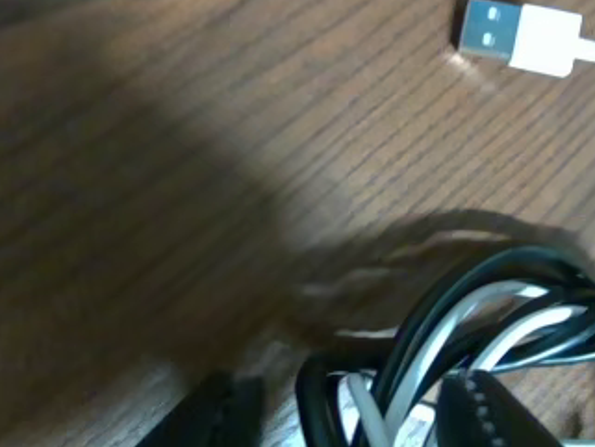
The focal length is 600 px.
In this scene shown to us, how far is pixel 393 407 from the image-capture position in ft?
0.361

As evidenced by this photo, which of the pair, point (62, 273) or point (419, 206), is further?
point (419, 206)

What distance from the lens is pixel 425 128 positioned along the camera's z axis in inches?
5.30

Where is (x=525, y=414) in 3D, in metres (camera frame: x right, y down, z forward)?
(0.029, 0.025, 0.076)

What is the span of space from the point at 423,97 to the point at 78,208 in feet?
0.249

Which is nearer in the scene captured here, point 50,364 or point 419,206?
point 50,364

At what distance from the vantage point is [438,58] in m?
0.135

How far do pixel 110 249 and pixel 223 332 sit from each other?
2.7 cm

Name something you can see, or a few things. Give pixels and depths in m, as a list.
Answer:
- white plug (516,34): 0.133 m

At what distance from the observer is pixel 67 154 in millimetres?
109

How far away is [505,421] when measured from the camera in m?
0.074

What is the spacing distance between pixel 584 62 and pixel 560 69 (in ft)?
0.065

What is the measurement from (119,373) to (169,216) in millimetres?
30

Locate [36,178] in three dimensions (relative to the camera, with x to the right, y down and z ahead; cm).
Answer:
(-4.4, -0.8, 10.7)

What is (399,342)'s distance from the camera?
0.117 meters

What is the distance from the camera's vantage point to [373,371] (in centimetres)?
12.0

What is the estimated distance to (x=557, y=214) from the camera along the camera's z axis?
5.90 inches
